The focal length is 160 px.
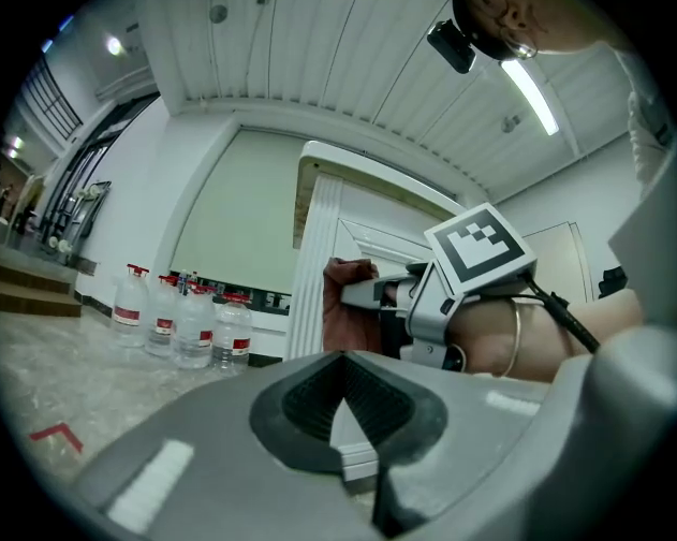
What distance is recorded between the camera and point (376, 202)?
0.31m

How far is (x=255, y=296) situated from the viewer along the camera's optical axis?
1323 millimetres

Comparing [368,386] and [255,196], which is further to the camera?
[255,196]

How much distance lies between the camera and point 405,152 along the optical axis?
1.83 metres

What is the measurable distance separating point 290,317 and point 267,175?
73.63 inches

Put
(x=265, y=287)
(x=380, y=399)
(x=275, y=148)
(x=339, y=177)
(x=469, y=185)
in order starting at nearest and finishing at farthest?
(x=380, y=399)
(x=339, y=177)
(x=265, y=287)
(x=275, y=148)
(x=469, y=185)

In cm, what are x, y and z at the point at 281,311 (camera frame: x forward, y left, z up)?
(137.1, 50.5, -36.8)

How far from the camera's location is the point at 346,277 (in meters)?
0.19

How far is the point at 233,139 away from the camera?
1.52 m

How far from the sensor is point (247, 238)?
1.38 meters

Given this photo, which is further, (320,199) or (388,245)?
(388,245)

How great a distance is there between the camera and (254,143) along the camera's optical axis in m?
1.58

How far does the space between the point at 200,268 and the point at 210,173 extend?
1.11m

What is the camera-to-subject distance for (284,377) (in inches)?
2.74

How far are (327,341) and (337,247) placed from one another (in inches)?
5.70

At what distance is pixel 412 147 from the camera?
1.85 m

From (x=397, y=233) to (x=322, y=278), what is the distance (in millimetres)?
177

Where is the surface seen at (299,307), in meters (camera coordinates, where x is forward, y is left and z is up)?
(0.225, 0.055, -0.053)

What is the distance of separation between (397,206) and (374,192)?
5.8cm

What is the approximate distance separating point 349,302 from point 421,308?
9.4 cm

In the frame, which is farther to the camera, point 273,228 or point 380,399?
point 273,228

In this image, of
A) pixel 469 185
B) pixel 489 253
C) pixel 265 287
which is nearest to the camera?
pixel 489 253

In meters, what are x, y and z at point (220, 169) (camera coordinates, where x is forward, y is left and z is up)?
(1.424, 1.342, 1.156)
